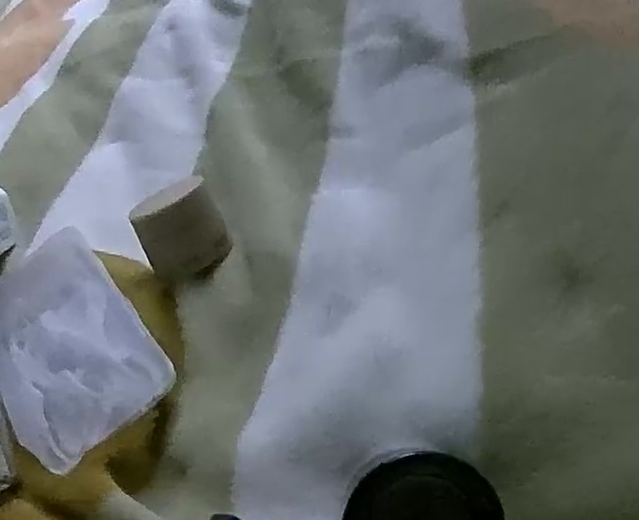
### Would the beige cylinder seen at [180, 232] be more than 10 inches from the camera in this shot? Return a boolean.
false

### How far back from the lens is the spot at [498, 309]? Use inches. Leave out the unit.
6.2

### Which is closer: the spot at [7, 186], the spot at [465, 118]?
spot at [465, 118]

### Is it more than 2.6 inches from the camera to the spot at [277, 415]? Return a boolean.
true

